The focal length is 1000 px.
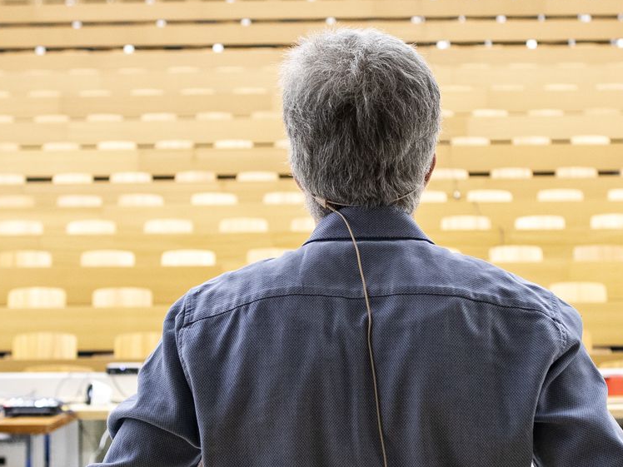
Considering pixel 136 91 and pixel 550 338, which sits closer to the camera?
pixel 550 338

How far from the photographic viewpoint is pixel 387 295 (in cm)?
69

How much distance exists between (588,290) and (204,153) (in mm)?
2793

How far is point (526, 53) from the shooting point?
7.42 meters

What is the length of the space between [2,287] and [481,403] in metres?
4.41

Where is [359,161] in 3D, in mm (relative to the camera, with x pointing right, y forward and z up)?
(36, 737, 53)

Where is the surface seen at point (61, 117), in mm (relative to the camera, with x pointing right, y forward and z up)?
(-1673, 6850, 771)

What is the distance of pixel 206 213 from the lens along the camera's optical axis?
5591 mm

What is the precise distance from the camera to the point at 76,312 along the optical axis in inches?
172

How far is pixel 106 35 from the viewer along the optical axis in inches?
339

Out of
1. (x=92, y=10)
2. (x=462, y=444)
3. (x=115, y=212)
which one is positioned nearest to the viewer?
(x=462, y=444)

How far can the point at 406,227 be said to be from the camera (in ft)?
2.41

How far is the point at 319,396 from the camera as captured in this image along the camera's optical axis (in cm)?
68

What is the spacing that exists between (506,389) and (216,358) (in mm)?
203

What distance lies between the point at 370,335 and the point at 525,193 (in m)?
5.27

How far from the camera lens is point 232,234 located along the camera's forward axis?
16.9 feet

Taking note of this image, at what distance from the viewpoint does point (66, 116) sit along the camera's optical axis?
23.1 ft

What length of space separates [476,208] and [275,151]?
1.41 m

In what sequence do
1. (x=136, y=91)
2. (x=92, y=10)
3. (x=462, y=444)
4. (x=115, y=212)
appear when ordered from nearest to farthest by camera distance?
1. (x=462, y=444)
2. (x=115, y=212)
3. (x=136, y=91)
4. (x=92, y=10)

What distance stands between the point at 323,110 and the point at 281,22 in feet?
26.5

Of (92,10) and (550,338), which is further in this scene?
(92,10)

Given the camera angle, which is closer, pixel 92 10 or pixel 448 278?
pixel 448 278

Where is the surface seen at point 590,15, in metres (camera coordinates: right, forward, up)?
(2.44, 8.65, 1.89)
